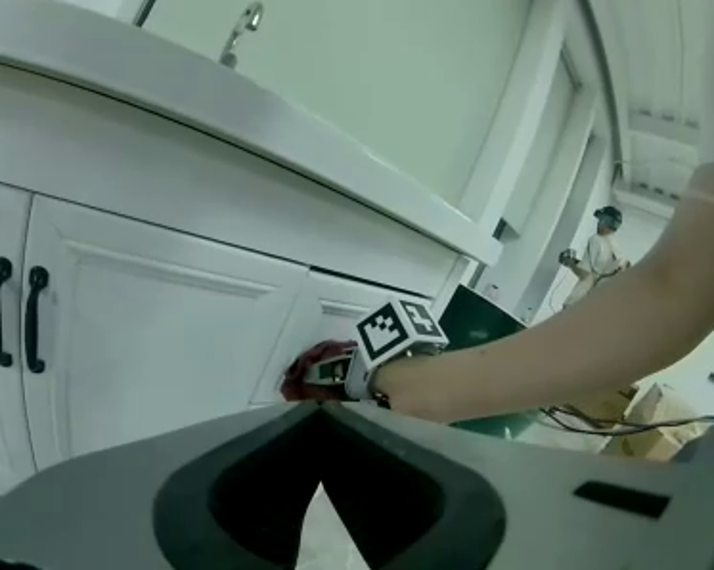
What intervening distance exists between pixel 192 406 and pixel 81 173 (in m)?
0.297

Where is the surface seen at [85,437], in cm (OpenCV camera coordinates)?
(-32.3, 19.9, 24.1)

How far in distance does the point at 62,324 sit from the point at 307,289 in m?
0.266

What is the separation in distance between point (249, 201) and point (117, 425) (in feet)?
1.047

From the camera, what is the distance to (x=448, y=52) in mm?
1032

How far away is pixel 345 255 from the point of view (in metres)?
0.357

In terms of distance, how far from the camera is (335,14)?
0.714 meters

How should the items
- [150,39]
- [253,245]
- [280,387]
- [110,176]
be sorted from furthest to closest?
1. [280,387]
2. [253,245]
3. [110,176]
4. [150,39]

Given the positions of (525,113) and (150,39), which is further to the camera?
(525,113)

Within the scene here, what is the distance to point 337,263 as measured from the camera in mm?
355

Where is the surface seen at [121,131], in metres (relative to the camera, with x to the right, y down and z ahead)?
(-0.178, -0.119, 0.159)

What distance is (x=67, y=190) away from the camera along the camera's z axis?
0.151m

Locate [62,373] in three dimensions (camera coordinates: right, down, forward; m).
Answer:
(-0.297, 0.100, 0.201)

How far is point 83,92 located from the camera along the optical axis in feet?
0.417

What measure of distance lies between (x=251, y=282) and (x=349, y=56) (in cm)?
93.1

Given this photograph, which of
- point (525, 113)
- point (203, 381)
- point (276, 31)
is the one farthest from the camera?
point (525, 113)

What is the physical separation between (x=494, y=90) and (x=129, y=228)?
1.742 metres

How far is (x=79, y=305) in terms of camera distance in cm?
19.2

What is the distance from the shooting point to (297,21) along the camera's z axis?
665 millimetres

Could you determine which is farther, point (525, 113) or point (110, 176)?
point (525, 113)

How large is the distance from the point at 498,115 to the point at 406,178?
149.6 cm

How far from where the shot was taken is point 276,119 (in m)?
0.199

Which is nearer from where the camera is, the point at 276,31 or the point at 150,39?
the point at 150,39
